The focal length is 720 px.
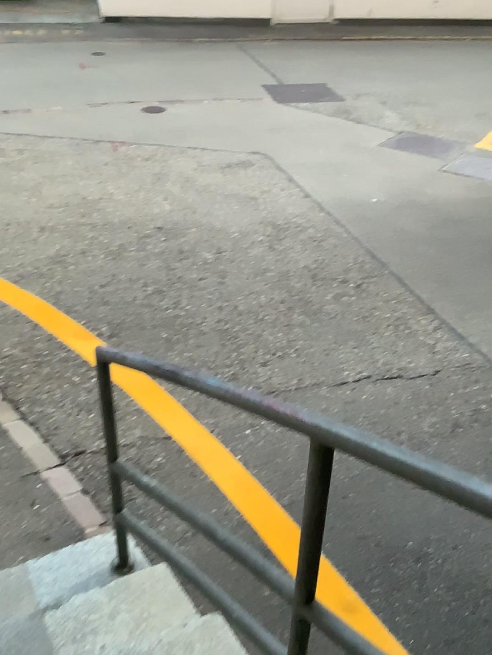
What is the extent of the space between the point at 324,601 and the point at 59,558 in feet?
3.16

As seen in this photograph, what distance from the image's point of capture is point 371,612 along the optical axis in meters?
2.58

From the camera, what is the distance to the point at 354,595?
2645mm

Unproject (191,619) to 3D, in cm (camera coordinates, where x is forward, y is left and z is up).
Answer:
(225, 17, -89)

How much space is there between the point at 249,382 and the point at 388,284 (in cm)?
137

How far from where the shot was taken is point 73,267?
4683mm

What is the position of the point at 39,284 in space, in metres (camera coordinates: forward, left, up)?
(4.54, 1.30, 0.27)

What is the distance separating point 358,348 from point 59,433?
5.41 feet

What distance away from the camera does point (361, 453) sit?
3.43ft

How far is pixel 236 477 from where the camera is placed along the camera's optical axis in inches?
78.4

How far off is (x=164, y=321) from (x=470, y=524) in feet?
6.77

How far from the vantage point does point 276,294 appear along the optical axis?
4479mm

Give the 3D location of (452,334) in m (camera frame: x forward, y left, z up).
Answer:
(4.11, -1.18, -0.04)

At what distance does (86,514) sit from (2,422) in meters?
0.77

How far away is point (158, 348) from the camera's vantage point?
4.03 m

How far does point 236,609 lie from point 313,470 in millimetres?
687

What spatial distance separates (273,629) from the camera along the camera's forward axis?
2.41m

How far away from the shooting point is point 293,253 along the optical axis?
16.1 ft
